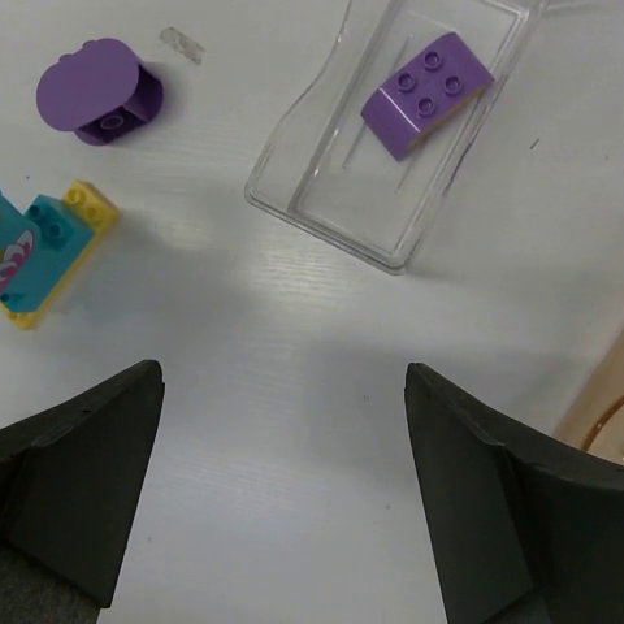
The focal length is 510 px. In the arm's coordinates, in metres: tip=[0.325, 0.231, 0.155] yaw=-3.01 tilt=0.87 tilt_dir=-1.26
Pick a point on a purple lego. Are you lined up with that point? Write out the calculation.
Purple lego: at (443, 77)
Where the gripper would land, going straight down: (345, 339)
Error right in the picture ≈ 0.053 m
Error up in the picture ≈ 0.131 m
Picture right, in the arm's axes = (cos(yaw), sin(yaw)) = (cos(-3.01), sin(-3.01)) = (-0.991, -0.131)
Picture up, in the arm's axes = (-sin(yaw), cos(yaw)) = (0.131, -0.991)
Move = error right * picture right + error up * picture up = 0.053 * (-0.991, -0.131) + 0.131 * (0.131, -0.991) = (-0.035, -0.137) m
New position = tip + move = (0.325, 0.231) + (-0.035, -0.137) = (0.290, 0.094) m
Length of the move = sqrt((-0.035)^2 + (-0.137)^2) = 0.141 m
Lined up (within 0.02 m)? 0.141 >= 0.02, so no
